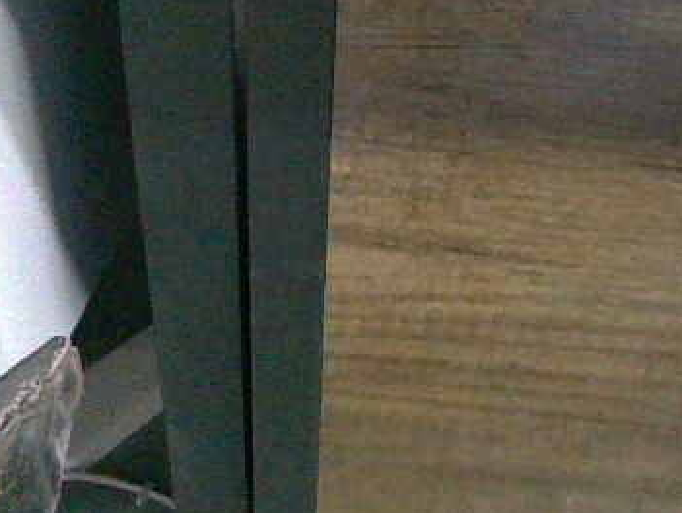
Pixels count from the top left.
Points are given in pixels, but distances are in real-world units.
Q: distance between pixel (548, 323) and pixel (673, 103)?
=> roughly 0.098 meters
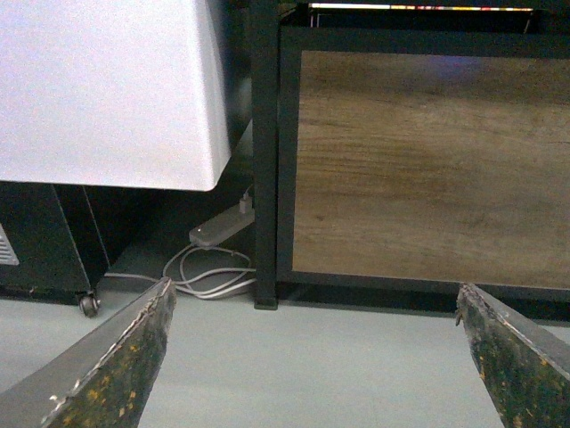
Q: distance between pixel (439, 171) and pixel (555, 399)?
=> roughly 0.557 meters
